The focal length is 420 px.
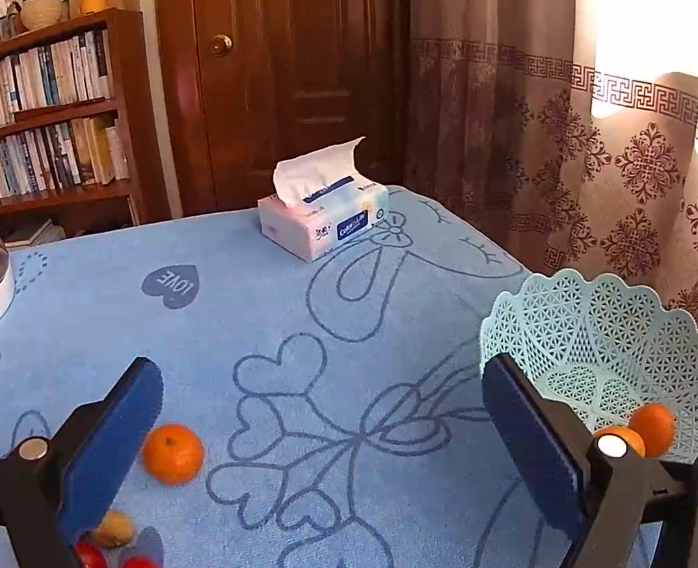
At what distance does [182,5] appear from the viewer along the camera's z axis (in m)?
1.021

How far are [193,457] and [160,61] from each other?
1299 mm

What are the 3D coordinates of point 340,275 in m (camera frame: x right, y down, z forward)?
(-0.009, -0.008, 0.419)

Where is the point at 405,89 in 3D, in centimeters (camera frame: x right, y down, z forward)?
(19.6, -63.7, 128.4)

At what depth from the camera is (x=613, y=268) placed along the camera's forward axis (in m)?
0.712

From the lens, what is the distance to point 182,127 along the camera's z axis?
1.246 metres

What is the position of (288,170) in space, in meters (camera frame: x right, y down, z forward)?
(-0.063, -0.118, 0.426)

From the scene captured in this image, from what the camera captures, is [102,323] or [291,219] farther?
[291,219]

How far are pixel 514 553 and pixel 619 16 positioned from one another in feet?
2.478

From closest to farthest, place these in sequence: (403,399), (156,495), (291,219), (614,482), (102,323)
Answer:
1. (614,482)
2. (156,495)
3. (403,399)
4. (102,323)
5. (291,219)

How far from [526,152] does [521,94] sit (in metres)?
0.144

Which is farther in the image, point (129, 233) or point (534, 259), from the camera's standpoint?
point (534, 259)

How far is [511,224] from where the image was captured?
103.6cm

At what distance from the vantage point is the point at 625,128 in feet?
1.864

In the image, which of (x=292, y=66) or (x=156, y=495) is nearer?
(x=156, y=495)

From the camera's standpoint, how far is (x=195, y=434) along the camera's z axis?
0.246 metres

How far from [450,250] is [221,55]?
42.84 inches

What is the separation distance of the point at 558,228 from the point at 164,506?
34.17 inches

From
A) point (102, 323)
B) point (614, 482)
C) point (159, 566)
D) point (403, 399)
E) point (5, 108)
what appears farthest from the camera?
point (5, 108)

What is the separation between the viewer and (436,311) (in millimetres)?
375

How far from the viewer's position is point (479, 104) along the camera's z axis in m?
0.895

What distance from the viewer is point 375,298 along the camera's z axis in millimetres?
392

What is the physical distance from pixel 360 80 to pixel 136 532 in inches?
52.74
